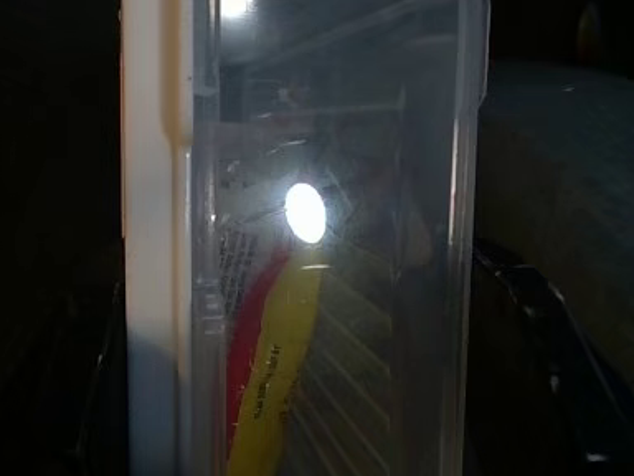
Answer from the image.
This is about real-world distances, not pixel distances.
What's the straight distance from the spot at pixel <532, 270> over to the spot at pixel <477, 78>?
=> 3.5 centimetres.
I want to know how far the spot at pixel <124, 314> is from the camera.
=> 7.9 centimetres.
Tell me the distance from the viewpoint to the spot at pixel <192, 209>.
=> 7.5 centimetres.
If I'm looking through this camera, how far away is the spot at pixel <477, 78>?
=> 10.8 centimetres.
Please tell me the depth of the spot at pixel <146, 116> as seen from the camera.
=> 7.5 centimetres.
I need the actual distance from the spot at pixel <192, 209> to the spot at pixel <131, 83>, not the on-screen one.
=> 1.6 centimetres.
Need depth of the spot at pixel <165, 85> from the camera.
=> 7.5 centimetres.
distance camera the spot at pixel <532, 270>
=> 9.0 centimetres.
